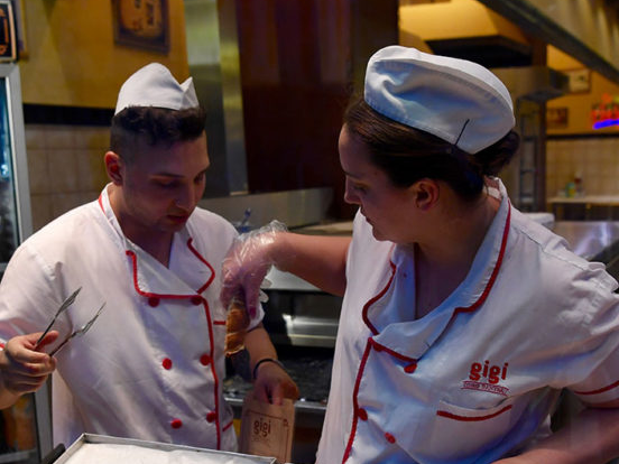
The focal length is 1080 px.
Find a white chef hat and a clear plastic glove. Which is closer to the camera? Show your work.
White chef hat: at (440, 96), depth ≈ 138.0 cm
Clear plastic glove: at (249, 266), depth ≈ 181.6 cm
Depths: 138.0 < 181.6
Answer: white chef hat
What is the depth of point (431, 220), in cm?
147.0
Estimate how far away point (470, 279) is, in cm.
150.0
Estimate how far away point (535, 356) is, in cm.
149.7
